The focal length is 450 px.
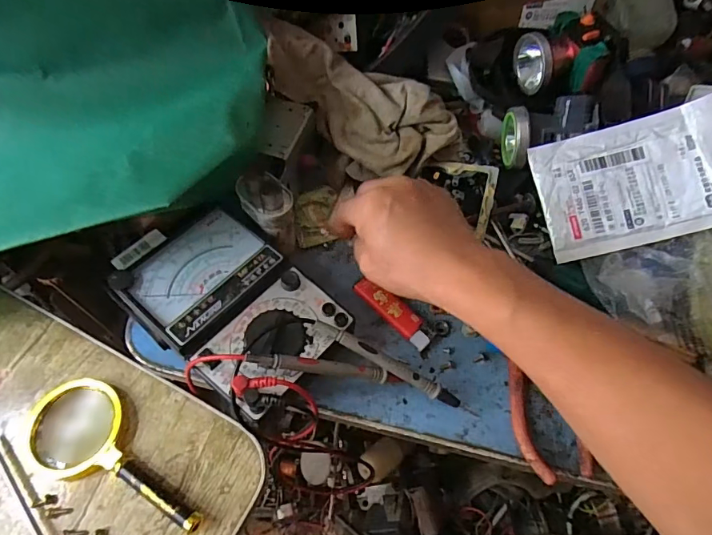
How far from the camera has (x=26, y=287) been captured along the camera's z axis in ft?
1.967

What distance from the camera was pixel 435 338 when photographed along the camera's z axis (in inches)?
15.15

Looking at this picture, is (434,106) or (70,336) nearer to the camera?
(70,336)

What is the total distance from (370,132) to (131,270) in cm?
24.1

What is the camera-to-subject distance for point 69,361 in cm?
36.1

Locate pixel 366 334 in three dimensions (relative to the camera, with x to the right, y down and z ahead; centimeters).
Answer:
(0.9, 5.7, 38.5)

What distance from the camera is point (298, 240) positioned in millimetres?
418

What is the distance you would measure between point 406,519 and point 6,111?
67.7 centimetres

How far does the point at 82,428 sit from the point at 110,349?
0.064 m

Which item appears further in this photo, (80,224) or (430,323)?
(430,323)

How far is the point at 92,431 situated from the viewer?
32.3 cm

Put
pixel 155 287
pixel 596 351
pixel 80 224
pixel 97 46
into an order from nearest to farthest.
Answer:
pixel 596 351 < pixel 80 224 < pixel 155 287 < pixel 97 46

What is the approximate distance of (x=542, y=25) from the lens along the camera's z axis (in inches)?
17.96

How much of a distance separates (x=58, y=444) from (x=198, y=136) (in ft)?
0.809

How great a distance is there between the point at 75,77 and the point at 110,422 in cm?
29.7

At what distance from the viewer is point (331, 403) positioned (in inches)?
13.92

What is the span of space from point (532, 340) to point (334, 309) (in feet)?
0.494

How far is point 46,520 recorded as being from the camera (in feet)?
0.995

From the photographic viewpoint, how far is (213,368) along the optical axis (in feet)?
1.076

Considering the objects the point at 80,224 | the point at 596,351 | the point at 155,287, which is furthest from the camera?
the point at 155,287

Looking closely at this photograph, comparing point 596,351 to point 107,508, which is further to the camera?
point 107,508

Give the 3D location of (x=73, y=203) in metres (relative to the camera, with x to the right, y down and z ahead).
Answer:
(-0.196, -0.045, 0.313)

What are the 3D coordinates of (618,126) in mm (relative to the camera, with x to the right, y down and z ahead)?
(233, -126, 400)
